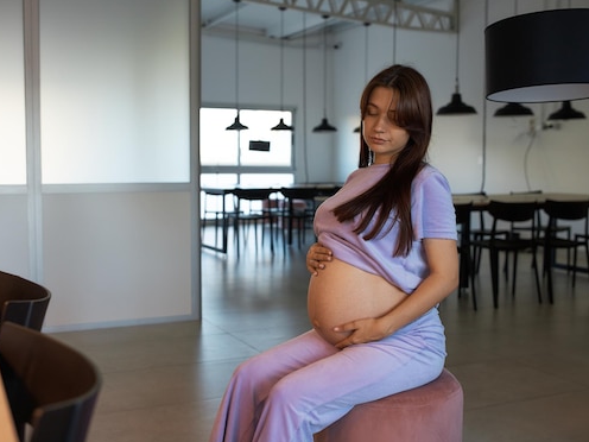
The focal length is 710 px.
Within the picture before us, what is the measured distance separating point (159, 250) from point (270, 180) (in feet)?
32.2

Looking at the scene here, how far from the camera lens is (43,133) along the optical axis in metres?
4.54

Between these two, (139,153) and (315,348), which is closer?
(315,348)

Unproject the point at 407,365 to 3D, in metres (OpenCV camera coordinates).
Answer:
(0.30, 0.38, 1.86)

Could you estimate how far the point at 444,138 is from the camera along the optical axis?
466 inches

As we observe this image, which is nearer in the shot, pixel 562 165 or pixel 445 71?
pixel 562 165

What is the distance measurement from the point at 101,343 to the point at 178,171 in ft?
4.37

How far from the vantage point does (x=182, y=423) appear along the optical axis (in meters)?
3.03

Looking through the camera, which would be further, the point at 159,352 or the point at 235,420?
the point at 159,352

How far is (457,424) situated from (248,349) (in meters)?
2.50

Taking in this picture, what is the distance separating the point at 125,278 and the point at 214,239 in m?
6.16

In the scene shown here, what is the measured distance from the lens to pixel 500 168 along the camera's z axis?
10601mm

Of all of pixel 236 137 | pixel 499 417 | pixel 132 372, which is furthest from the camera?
pixel 236 137

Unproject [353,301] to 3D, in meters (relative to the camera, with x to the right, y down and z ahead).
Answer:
(0.16, 0.22, 1.92)

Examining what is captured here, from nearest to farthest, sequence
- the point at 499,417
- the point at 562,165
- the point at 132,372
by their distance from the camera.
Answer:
the point at 499,417, the point at 132,372, the point at 562,165

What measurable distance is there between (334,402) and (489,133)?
9.62m

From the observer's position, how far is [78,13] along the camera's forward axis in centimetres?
461

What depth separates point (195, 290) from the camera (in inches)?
200

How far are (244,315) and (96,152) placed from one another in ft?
5.32

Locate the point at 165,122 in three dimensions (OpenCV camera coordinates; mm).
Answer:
(-900, -684, 4927)

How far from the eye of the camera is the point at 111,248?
4.81 metres

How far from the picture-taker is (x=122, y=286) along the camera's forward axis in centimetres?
487

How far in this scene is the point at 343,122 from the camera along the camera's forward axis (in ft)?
47.9
